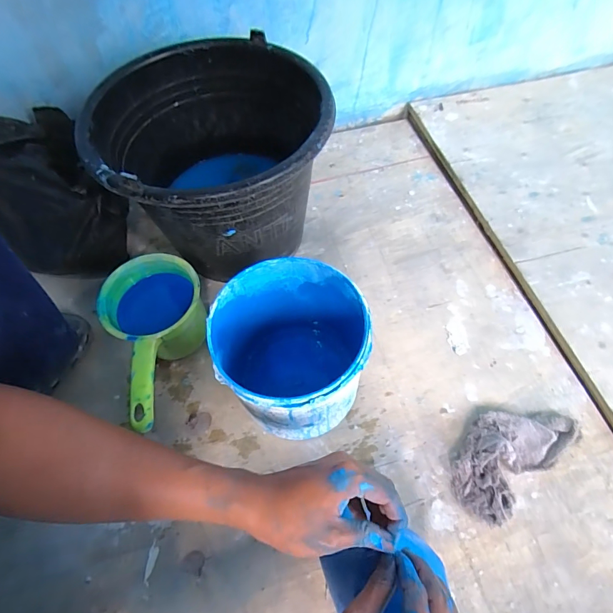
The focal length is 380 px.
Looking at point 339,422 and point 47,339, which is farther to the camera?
point 339,422

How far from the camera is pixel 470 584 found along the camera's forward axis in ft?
1.437

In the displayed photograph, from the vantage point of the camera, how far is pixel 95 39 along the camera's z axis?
62.3cm

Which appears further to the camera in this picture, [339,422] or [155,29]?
[155,29]

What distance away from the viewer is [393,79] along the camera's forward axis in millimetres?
781

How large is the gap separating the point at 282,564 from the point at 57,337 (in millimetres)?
395

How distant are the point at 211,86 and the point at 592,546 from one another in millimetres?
816

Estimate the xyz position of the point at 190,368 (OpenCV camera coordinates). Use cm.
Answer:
(-18.0, 9.7, 59.3)

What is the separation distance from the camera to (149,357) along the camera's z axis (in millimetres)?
481

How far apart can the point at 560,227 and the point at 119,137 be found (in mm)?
737

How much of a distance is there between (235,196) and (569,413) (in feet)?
1.735

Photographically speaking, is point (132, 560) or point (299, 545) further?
point (132, 560)

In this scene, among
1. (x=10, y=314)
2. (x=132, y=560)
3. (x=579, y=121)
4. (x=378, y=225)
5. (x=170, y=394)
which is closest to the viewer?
(x=10, y=314)

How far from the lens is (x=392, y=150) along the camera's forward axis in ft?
2.616

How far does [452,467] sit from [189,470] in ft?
1.134

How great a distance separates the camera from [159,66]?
55.9cm

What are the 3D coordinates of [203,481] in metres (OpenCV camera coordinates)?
(-0.086, 0.146, 0.317)

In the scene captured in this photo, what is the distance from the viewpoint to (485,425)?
1.659 ft

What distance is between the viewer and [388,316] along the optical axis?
0.618 meters

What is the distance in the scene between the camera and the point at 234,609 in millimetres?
442

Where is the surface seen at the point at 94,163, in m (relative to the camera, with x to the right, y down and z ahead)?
(-0.248, -0.167, 0.451)

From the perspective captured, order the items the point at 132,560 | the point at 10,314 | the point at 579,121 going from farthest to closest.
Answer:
the point at 579,121 > the point at 132,560 > the point at 10,314

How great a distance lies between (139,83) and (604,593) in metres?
0.880
